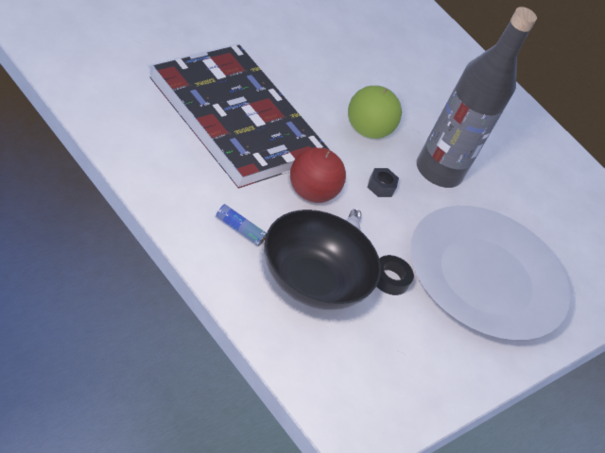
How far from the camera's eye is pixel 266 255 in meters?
1.600

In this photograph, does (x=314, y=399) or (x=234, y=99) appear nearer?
(x=314, y=399)

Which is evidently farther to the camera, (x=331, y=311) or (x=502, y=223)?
(x=502, y=223)

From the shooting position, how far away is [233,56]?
6.160 feet

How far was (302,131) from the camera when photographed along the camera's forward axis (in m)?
1.813

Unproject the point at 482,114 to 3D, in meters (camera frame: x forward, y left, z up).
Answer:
(1.761, -0.250, 0.156)

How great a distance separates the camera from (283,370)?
154.5 cm

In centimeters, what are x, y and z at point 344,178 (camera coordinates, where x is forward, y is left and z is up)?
(173.3, -5.8, 6.5)

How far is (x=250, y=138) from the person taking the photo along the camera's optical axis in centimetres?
176.9

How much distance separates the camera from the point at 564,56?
153.88 inches

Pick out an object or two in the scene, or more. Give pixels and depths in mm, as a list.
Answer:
- book (236, 113): 1795 mm

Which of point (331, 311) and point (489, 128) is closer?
point (331, 311)

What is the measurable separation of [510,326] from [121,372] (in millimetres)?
1132

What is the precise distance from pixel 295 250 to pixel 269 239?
53 mm

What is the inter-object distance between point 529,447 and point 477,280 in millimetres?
1176

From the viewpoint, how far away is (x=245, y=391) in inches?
105.42

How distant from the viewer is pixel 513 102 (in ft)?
6.764

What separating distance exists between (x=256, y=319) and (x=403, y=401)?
20.9 centimetres
